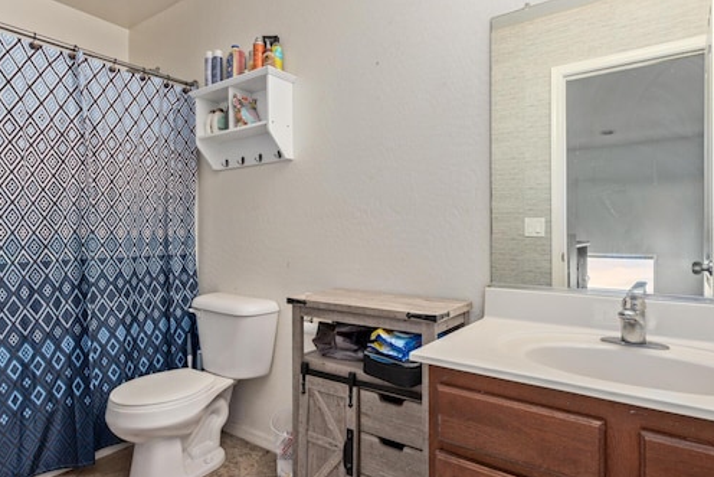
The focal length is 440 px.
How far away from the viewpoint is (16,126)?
179cm

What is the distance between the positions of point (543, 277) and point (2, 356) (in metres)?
2.14

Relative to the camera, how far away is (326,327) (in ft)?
5.71

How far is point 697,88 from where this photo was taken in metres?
1.24

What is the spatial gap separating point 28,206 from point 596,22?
2.26 metres

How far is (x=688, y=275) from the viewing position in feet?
4.13

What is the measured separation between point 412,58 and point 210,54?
3.69ft

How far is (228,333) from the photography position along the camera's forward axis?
2062 millimetres

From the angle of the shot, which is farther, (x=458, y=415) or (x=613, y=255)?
(x=613, y=255)

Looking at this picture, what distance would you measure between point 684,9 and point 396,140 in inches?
36.7

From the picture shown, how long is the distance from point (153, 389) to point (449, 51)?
1.83 meters

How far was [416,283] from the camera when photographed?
1.72 m

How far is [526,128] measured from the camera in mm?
1476

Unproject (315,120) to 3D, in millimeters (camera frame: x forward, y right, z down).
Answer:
(1993, -191, -542)

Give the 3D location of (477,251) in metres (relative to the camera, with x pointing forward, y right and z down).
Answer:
(1.58, 0.43, 0.05)

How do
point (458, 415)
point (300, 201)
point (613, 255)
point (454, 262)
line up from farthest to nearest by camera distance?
1. point (300, 201)
2. point (454, 262)
3. point (613, 255)
4. point (458, 415)

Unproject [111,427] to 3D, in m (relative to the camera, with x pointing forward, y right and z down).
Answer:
(1.75, -1.01, 0.77)

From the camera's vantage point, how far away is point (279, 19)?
6.93 ft

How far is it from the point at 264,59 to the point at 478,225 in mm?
1264

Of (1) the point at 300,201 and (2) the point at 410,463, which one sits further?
(1) the point at 300,201

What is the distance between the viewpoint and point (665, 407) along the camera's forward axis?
810 mm

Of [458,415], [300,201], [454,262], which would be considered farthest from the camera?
[300,201]

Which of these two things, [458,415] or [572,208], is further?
[572,208]
